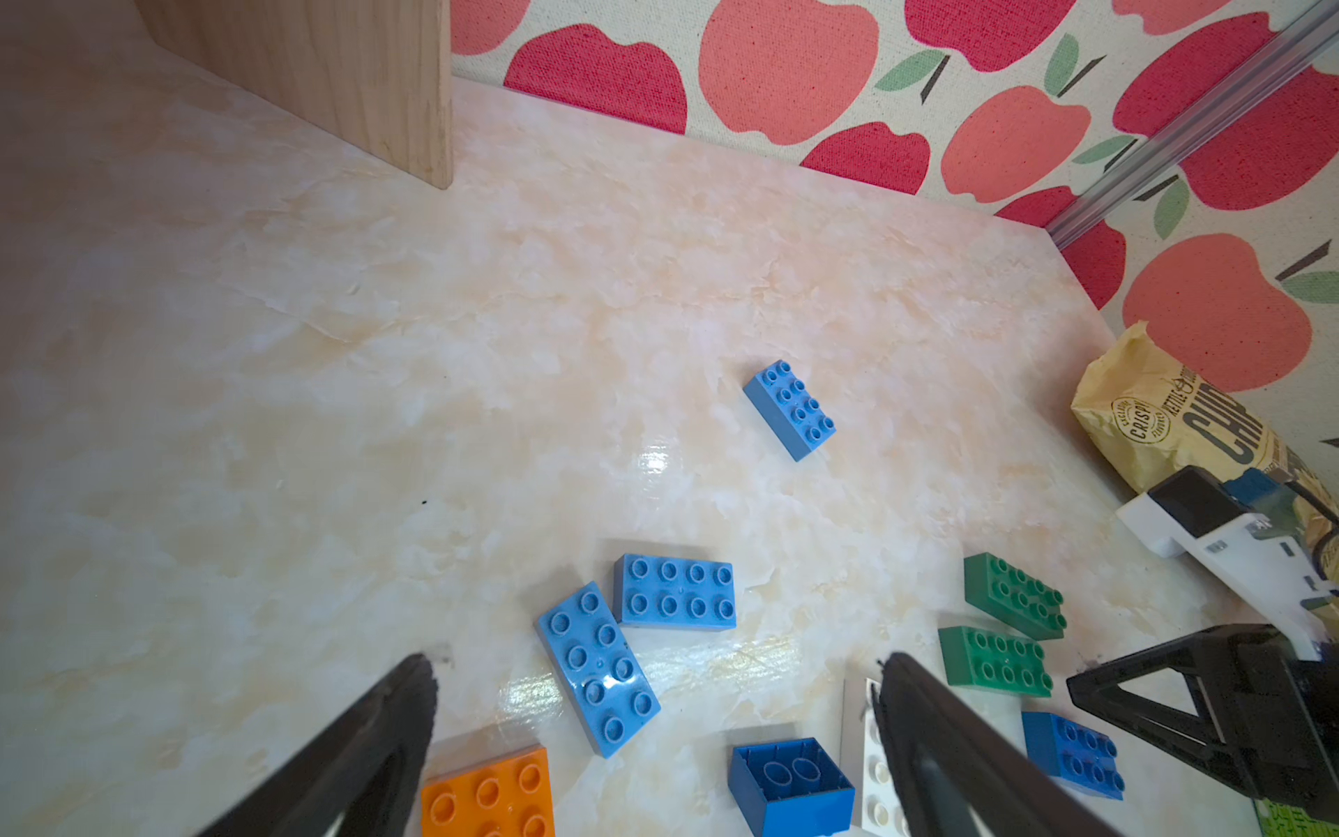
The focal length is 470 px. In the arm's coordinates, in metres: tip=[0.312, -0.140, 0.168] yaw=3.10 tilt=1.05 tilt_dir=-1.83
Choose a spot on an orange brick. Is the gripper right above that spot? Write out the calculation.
Orange brick: at (495, 800)
Where the gripper would land: (550, 695)
Offset right in the picture ≈ -0.020 m
Offset up in the picture ≈ -0.035 m
Picture right, in the arm's axes = (cos(yaw), sin(yaw)) = (cos(3.10), sin(3.10)) = (-0.999, 0.042)
Picture up, in the arm's axes = (-sin(yaw), cos(yaw)) = (-0.042, -0.999)
Move = offset right × picture right + offset up × picture up = -0.020 × (-0.999, 0.042) + (-0.035) × (-0.042, -0.999) = (0.021, 0.034) m
Target = tip + move = (0.312, -0.140) + (0.021, 0.034) = (0.333, -0.106) m
Distance to move = √(0.021² + 0.034²) = 0.040 m
Lined up (within 0.02 m)? 0.040 ≥ 0.02, so no
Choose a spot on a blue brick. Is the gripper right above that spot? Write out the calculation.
Blue brick: at (588, 649)
Where the gripper would land: (550, 695)
Offset right in the picture ≈ 0.013 m
Offset up in the picture ≈ 0.017 m
Picture right, in the arm's axes = (cos(yaw), sin(yaw)) = (cos(3.10), sin(3.10)) = (-0.999, 0.042)
Picture up, in the arm's axes = (-sin(yaw), cos(yaw)) = (-0.042, -0.999)
Move = offset right × picture right + offset up × picture up = 0.013 × (-0.999, 0.042) + 0.017 × (-0.042, -0.999) = (-0.014, -0.016) m
Target = tip + move = (0.312, -0.140) + (-0.014, -0.016) = (0.298, -0.156) m
Distance to move = √((-0.014)² + (-0.016)²) = 0.021 m
Lined up (within 0.02 m)? 0.021 ≥ 0.02, so no
